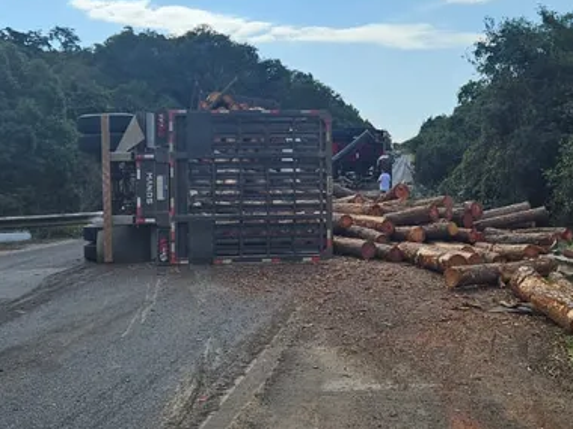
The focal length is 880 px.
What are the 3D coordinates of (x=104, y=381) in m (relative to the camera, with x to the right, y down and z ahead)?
(-1.49, 1.38, 7.34)

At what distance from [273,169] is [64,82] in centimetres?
2855

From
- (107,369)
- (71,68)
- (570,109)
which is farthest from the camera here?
(71,68)

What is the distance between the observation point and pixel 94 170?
3630 centimetres

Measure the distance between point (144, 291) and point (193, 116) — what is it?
4359 mm

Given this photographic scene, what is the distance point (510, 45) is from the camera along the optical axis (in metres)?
26.1

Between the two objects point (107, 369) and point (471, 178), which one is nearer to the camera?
point (107, 369)

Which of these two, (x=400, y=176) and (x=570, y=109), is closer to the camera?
(x=570, y=109)

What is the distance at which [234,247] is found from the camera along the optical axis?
16024 millimetres

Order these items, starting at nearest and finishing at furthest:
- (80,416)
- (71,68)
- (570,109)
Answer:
(80,416)
(570,109)
(71,68)

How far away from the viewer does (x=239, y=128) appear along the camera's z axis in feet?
52.5

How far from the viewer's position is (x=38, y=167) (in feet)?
99.4

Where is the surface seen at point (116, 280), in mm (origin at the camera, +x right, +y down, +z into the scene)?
(-2594, 1017, 13654)

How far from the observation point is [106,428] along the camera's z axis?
6046 millimetres

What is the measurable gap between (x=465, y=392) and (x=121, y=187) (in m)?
10.6

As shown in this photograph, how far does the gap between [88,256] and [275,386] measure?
9.81 metres

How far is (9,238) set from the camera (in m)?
23.3

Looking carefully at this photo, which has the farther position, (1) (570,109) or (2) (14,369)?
(1) (570,109)

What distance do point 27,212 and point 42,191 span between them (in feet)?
3.72

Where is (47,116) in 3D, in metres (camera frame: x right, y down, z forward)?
(-8.48, -3.49, 31.72)

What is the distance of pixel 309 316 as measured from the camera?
1041 centimetres

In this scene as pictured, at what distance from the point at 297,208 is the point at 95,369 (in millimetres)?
8821

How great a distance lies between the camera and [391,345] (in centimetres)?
879
